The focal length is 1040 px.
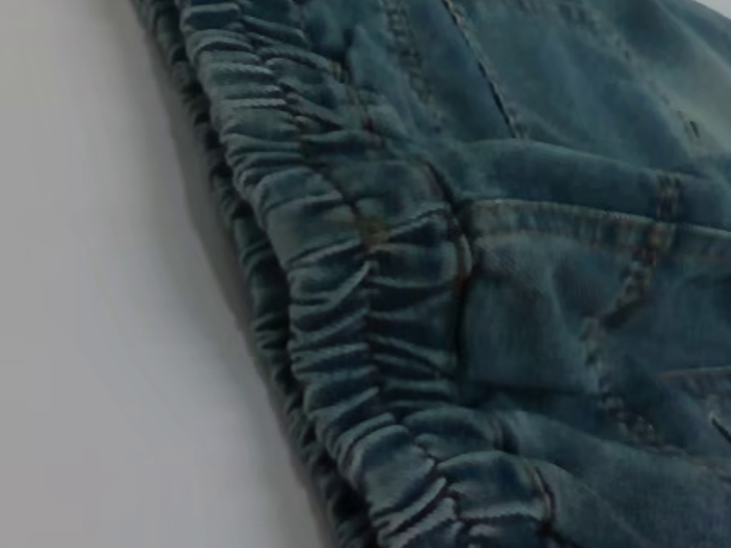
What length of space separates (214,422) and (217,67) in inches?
4.40

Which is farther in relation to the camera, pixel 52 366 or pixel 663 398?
pixel 663 398

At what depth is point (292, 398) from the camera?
0.286 m

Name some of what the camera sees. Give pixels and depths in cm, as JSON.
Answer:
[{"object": "ruffled waist", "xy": [318, 239], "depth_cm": 28.5}]

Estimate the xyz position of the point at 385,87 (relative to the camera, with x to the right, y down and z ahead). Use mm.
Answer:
(7, -65, 363)

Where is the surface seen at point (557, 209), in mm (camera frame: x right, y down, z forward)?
(62, -21, 343)

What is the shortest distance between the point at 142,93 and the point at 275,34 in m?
0.053

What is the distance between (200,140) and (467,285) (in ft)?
0.309

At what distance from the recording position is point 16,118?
0.937 ft

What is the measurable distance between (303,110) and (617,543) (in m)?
0.152

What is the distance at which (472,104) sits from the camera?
393 millimetres

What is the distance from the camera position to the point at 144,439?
25.5 cm

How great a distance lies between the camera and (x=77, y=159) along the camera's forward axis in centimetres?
29.1

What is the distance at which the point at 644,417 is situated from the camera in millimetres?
351

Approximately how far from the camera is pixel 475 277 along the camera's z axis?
30.8cm

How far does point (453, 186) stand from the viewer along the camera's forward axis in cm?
31.3

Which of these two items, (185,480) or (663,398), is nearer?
(185,480)

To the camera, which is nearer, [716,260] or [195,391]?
[195,391]
